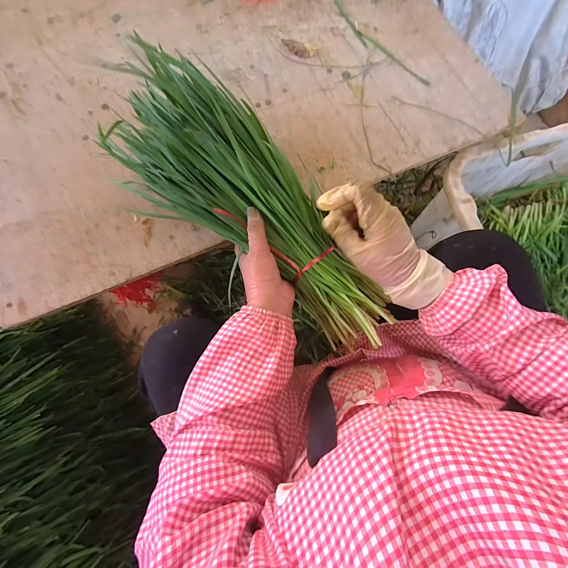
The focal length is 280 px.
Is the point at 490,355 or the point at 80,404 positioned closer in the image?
the point at 490,355

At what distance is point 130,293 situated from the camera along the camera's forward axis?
25.64 inches

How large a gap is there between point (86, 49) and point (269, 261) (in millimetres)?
571

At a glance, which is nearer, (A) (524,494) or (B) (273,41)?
(A) (524,494)

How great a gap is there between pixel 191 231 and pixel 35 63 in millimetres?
444

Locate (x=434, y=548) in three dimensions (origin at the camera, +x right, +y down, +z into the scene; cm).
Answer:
(8.2, 14.4, 15.4)

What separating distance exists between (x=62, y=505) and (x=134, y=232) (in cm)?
43.5

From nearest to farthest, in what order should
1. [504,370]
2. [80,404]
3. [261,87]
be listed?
[504,370] < [261,87] < [80,404]

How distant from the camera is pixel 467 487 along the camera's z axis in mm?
151

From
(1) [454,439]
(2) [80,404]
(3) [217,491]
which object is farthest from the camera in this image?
(2) [80,404]

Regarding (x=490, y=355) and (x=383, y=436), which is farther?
(x=490, y=355)

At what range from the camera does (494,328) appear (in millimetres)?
269

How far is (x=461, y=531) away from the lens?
153 millimetres

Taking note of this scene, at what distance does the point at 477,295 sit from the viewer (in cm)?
26.5

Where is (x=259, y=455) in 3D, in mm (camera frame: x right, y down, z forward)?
(-24, 167, 275)

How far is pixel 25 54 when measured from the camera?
51.8cm

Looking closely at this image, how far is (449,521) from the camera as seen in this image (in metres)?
0.157

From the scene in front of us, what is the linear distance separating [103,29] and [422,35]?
2.012ft

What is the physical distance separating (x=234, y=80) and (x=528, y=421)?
0.621 meters

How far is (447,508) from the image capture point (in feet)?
0.519

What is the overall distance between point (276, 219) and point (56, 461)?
0.539 metres

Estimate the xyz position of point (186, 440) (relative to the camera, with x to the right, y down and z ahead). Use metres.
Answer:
(-0.093, 0.151, 0.272)

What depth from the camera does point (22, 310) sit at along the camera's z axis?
0.399 meters
